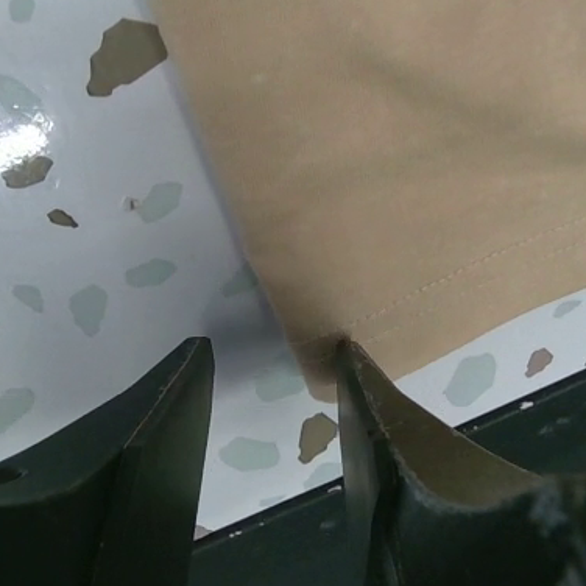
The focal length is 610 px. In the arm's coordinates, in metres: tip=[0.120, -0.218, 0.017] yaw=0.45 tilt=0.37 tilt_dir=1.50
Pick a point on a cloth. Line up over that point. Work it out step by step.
Cloth: pixel (485, 95)
Going straight down, the gripper lands at: (266, 325)
Error right in the image ~ 0.049 m
Error up in the image ~ 0.058 m
Image right, in the arm's axes = (cos(yaw), sin(yaw)) = (cos(0.45), sin(0.45)) = (0.900, 0.435)
Image up, in the arm's axes = (-sin(yaw), cos(yaw)) = (-0.435, 0.900)
Move = error right * image right + error up * image up = 0.049 * (0.900, 0.435) + 0.058 * (-0.435, 0.900) = (0.019, 0.074) m
New position = tip + move = (0.120, -0.218) + (0.019, 0.074) = (0.139, -0.144) m
Length of the move = sqrt(0.019**2 + 0.074**2) = 0.076 m
Lined up before the move (within 0.02 m)? 0.076 >= 0.02, so no
